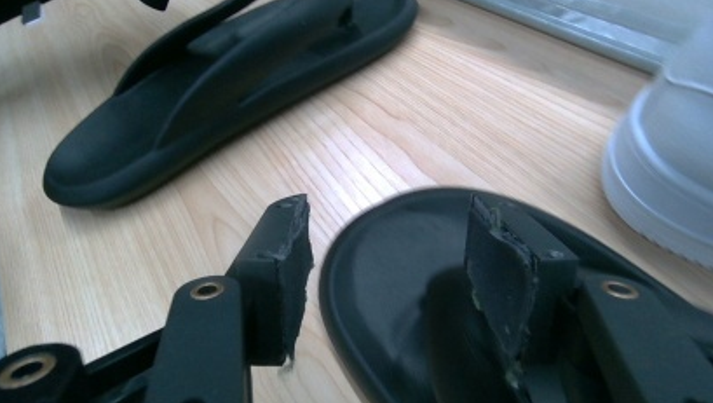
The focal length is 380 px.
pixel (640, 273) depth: 0.15 meters
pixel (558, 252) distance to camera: 0.07 meters
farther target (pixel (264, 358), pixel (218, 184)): Pixel (218, 184)
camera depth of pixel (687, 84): 0.13 meters
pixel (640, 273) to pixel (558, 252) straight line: 0.11 meters
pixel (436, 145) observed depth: 0.23 meters
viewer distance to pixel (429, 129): 0.23 meters
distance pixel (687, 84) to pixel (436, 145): 0.12 meters
